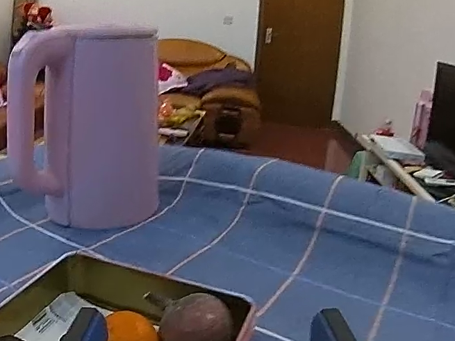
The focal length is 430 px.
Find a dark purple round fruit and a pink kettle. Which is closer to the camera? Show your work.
Dark purple round fruit: pixel (195, 327), depth ≈ 25.4 cm
Pink kettle: pixel (98, 180), depth ≈ 44.0 cm
Compare the depths: 25.4 < 44.0
Answer: dark purple round fruit
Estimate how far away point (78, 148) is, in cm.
42.3
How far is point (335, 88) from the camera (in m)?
4.29
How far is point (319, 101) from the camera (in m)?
4.35
